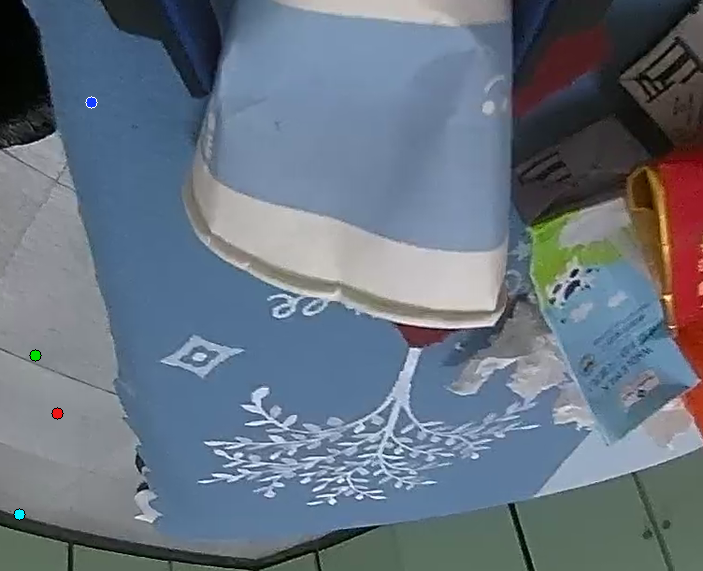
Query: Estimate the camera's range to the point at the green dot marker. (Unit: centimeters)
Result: about 104.1 cm
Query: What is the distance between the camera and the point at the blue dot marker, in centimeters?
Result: about 13.6 cm
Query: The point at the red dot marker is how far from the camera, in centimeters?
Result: about 122.5 cm
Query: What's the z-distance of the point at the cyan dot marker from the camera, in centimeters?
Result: about 175.8 cm
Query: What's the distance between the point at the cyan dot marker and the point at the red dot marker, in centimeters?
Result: about 94.0 cm
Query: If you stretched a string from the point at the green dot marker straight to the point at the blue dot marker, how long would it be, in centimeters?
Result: about 109.1 cm
